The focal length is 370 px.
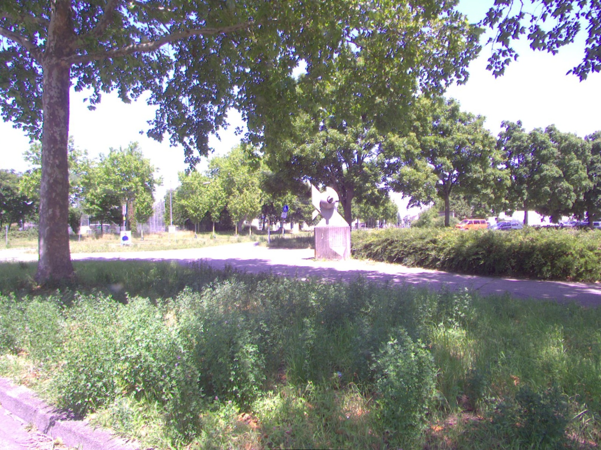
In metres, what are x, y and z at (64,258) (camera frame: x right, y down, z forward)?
(-5.40, 0.75, 8.45)

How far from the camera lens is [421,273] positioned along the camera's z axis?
11.3 m

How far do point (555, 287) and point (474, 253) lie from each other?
2348mm

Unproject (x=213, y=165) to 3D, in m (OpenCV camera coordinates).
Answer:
(-16.21, -10.63, 69.22)

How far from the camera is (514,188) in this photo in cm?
3233

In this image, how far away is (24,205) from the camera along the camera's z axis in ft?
176

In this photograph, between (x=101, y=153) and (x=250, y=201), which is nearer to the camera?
(x=250, y=201)

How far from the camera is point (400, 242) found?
14.0 meters

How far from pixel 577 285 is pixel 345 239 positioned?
868 centimetres

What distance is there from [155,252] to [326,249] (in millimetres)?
12298

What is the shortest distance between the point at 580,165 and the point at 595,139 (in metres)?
9.95

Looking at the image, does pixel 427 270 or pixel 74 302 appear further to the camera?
pixel 427 270

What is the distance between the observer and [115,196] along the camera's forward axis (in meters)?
63.5

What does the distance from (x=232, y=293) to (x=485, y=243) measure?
7830 mm

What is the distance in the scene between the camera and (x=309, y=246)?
24.9 metres

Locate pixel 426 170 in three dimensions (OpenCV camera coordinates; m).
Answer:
(7.92, -3.25, 23.12)

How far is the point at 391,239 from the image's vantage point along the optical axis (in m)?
14.2

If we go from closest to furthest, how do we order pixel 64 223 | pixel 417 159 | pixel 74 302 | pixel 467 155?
pixel 74 302, pixel 64 223, pixel 417 159, pixel 467 155

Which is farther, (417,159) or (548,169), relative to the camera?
(548,169)

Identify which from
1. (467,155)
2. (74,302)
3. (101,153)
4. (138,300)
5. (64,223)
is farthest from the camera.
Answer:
(101,153)

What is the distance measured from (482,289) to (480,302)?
7.76ft

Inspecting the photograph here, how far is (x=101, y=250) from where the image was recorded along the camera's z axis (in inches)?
934

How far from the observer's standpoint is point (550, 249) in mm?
9575
